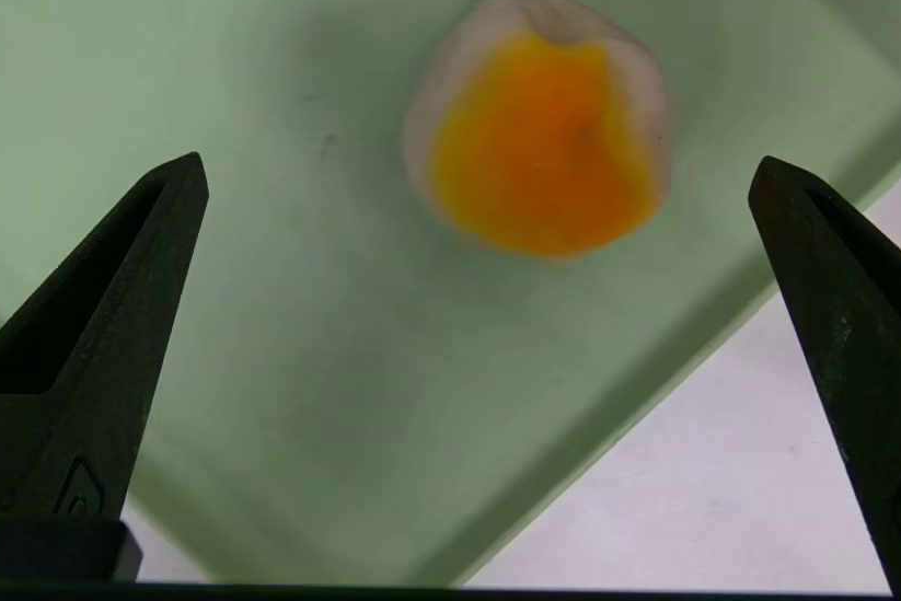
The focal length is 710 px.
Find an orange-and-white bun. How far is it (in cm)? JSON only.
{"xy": [536, 126], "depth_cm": 14.6}
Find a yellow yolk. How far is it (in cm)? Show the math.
Location: (542, 177)
Edge pixels: (494, 54), (570, 255)
Apparent size = sqrt((570 - 494)**2 + (255 - 54)**2) = 215 px
Physical size ~ 4.8 cm
Depth = focal length * physical size / apparent size = 710 * 4.8 / 215 = 15.9 cm
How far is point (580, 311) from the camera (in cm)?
19.4
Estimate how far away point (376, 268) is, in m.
0.198
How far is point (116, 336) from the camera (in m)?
0.084
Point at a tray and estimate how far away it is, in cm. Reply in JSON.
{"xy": [41, 0], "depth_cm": 20.0}
